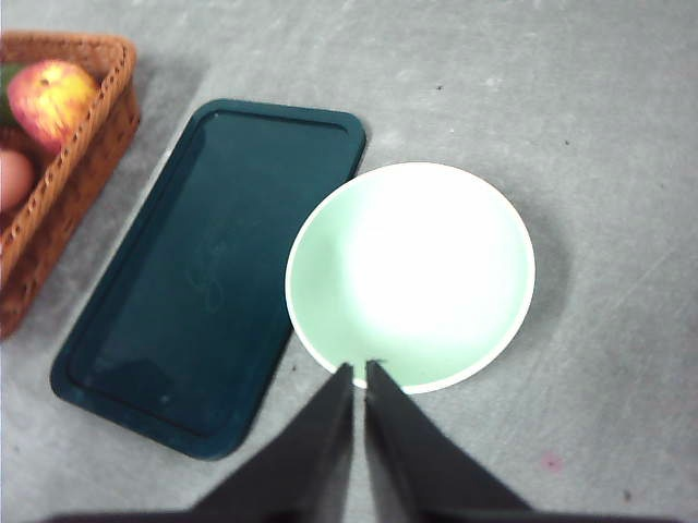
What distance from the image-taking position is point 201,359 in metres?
0.334

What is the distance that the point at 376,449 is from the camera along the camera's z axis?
9.5 centimetres

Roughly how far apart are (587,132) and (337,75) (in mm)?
204

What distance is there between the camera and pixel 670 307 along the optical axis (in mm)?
279

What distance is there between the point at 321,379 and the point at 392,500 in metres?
0.238

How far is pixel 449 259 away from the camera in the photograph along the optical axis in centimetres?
32.8

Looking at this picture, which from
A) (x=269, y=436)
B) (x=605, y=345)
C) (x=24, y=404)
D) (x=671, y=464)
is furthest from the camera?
(x=24, y=404)

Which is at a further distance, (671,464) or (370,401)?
(671,464)

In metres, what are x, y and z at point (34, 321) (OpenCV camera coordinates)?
(-0.253, 0.048, 0.387)

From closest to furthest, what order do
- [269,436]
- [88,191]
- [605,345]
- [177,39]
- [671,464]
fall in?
1. [671,464]
2. [605,345]
3. [269,436]
4. [88,191]
5. [177,39]

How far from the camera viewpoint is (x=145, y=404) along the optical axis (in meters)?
0.330

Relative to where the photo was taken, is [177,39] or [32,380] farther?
[177,39]

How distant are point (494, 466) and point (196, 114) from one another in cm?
35.9

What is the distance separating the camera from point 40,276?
1.295 ft

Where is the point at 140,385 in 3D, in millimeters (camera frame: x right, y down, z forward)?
(-148, 85, 337)

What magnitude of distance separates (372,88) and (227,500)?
0.378 m

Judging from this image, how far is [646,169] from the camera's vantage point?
31.7cm

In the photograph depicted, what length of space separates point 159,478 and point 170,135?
0.281 meters

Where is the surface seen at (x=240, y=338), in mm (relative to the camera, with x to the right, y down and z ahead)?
(-80, 53, 334)

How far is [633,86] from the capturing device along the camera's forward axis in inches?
13.55

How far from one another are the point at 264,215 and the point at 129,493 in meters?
0.203

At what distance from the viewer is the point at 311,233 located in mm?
301

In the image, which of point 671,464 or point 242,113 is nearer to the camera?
point 671,464
